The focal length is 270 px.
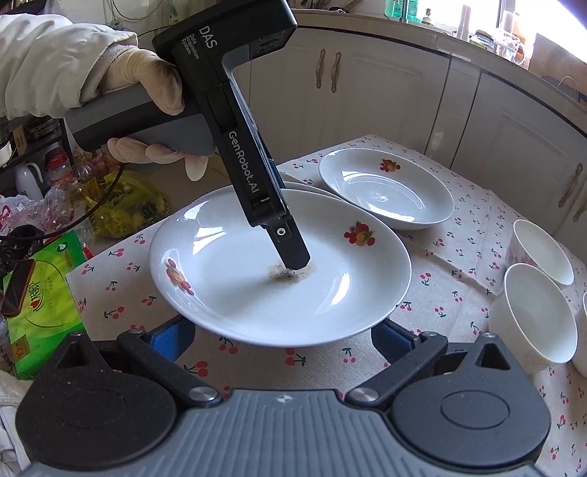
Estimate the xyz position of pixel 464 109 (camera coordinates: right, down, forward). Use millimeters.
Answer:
(460, -365, 516)

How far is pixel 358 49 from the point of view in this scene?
612 mm

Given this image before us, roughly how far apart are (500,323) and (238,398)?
21.4cm

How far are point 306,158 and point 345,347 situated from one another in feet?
1.00

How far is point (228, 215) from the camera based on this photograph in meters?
0.19

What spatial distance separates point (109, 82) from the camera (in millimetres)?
141

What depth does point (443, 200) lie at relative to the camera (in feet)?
1.00

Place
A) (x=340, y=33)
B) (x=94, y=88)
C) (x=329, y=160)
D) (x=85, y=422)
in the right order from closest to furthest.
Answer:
(x=85, y=422) → (x=94, y=88) → (x=329, y=160) → (x=340, y=33)

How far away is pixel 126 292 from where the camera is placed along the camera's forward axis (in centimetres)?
20.4

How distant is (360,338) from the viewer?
0.19 meters

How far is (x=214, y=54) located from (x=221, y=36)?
0.037 ft

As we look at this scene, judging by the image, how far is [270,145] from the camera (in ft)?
3.51

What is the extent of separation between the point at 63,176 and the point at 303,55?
3.805 feet

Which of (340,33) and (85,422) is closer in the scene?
(85,422)

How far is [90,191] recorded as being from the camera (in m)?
0.95

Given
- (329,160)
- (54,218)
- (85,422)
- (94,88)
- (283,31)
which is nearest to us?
(85,422)

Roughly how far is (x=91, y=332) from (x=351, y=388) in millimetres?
200

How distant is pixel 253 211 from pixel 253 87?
104.7cm

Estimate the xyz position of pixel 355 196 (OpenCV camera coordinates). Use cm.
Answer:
(8.9, -6.8, 32.8)

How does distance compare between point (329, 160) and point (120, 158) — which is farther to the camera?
point (329, 160)

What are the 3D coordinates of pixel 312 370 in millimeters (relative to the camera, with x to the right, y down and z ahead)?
(19, 79, 171)

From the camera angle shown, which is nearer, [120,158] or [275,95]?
[120,158]

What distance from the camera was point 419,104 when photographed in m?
0.60
